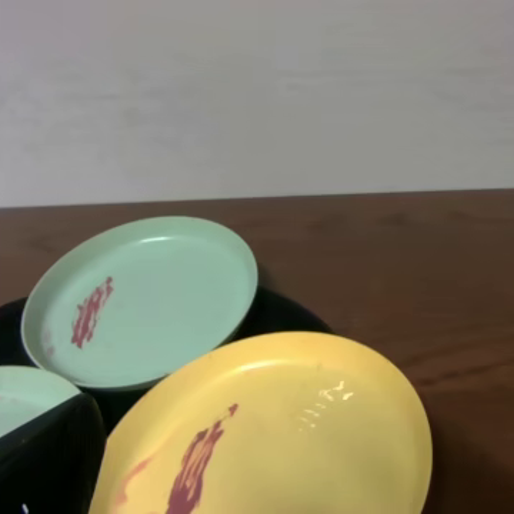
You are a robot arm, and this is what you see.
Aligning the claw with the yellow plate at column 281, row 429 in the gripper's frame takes 2.2 cm left and 13.5 cm down.
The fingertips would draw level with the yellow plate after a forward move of 13.4 cm.
